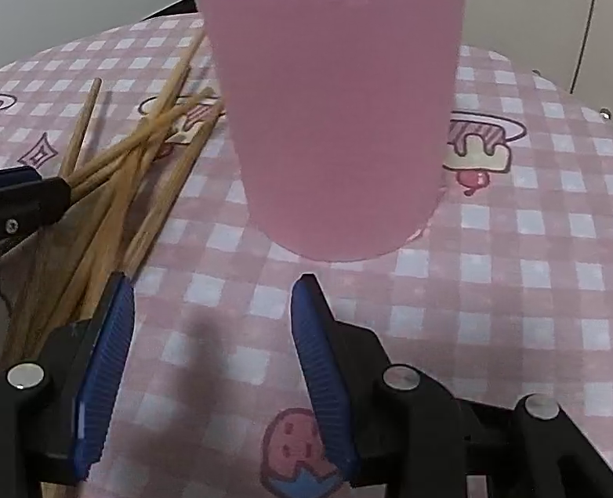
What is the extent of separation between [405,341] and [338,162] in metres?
0.064

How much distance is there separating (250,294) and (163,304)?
0.105 feet

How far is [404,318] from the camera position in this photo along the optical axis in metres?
0.163

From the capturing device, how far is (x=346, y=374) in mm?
88

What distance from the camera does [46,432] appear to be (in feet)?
0.209

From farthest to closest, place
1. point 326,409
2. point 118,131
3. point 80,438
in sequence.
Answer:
point 118,131, point 326,409, point 80,438

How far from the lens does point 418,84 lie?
121 millimetres

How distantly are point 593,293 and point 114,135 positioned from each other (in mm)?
231

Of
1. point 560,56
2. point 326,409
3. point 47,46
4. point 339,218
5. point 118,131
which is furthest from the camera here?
point 47,46

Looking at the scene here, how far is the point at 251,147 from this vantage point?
0.493 feet

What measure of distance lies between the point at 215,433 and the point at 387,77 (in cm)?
11.4

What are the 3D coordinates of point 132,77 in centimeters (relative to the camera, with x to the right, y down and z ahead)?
(-10.2, -10.1, 26.1)

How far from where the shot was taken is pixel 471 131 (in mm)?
212

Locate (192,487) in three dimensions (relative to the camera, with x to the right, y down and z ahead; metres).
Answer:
(-0.030, 0.074, 0.132)

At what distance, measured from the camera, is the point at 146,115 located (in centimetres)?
22.1

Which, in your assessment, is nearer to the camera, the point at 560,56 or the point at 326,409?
the point at 326,409

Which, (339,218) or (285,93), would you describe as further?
(339,218)

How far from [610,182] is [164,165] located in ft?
0.678

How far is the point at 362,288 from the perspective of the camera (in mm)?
171

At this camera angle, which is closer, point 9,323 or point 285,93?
point 285,93

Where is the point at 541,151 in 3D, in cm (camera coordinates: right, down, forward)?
(11.0, -3.9, 20.2)

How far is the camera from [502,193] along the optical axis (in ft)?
0.624

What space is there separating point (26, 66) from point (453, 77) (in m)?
0.296
